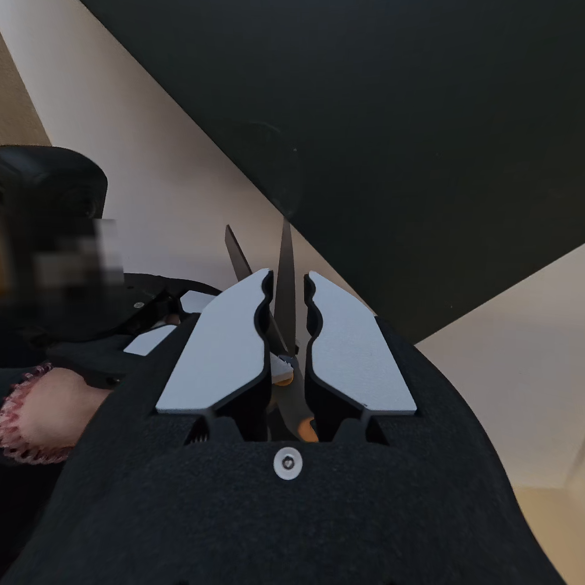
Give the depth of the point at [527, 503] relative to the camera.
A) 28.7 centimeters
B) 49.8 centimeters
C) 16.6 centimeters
B
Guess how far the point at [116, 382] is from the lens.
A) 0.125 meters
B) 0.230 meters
A
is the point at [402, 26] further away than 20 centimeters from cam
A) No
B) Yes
A
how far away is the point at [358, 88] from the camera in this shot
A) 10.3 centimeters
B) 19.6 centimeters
A
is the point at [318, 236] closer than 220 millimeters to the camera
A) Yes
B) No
A
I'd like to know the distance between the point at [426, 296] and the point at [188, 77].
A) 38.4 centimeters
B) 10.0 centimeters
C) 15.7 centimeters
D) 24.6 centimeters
C
